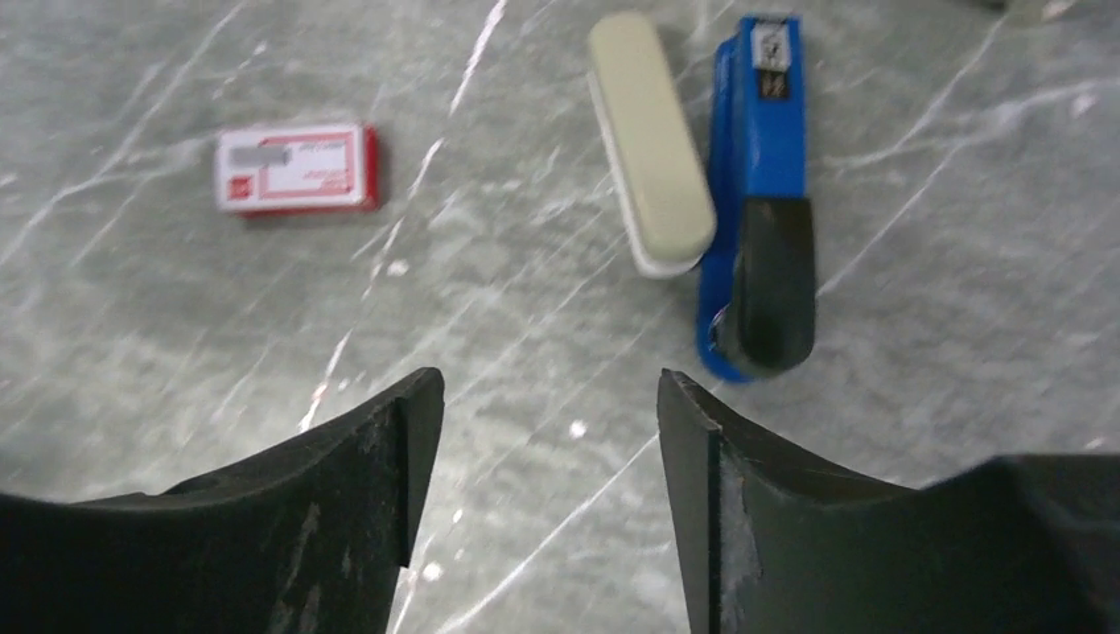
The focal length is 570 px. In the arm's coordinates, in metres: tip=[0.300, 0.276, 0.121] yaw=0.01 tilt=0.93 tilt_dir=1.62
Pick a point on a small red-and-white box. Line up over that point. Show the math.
Small red-and-white box: at (301, 168)
Where the gripper would land: (575, 369)
Error right in the image ≈ -0.122 m
Error up in the image ≈ 0.091 m
Image right, in the arm's axes = (cos(yaw), sin(yaw)) = (cos(0.01), sin(0.01)) = (1.000, 0.010)
Image up, in the arm's axes = (-sin(yaw), cos(yaw)) = (-0.010, 1.000)
Move = error right * image right + error up * image up = -0.122 * (1.000, 0.010) + 0.091 * (-0.010, 1.000) = (-0.123, 0.090) m
New position = tip + move = (0.300, 0.276) + (-0.123, 0.090) = (0.177, 0.366) m
Distance to move = sqrt((-0.123)^2 + 0.090^2) = 0.152 m
Already lined up (within 0.02 m)? 0.152 >= 0.02, so no
